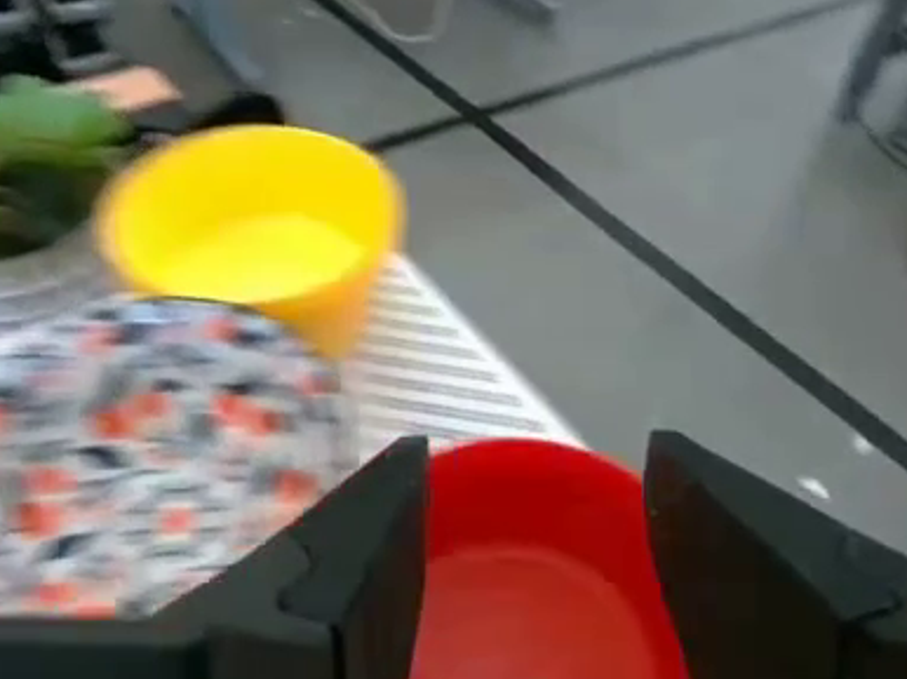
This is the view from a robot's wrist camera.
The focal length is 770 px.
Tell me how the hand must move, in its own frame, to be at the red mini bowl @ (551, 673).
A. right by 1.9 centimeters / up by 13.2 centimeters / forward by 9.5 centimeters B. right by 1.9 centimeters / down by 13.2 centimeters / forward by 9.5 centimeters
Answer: B
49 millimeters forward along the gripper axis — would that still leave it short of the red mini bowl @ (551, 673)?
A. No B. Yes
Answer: B
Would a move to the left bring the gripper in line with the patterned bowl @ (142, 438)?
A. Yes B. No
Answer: A
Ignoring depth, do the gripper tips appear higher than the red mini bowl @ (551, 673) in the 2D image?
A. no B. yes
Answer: B
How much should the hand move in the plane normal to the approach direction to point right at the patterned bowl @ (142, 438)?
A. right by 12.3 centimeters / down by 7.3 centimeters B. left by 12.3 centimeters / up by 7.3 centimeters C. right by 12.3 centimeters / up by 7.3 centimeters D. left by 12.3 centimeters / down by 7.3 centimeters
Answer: D
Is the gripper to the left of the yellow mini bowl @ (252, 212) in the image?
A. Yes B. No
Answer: B
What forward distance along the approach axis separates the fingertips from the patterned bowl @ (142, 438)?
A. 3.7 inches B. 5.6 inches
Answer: B
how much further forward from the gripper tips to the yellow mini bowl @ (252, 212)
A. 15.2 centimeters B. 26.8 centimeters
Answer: B
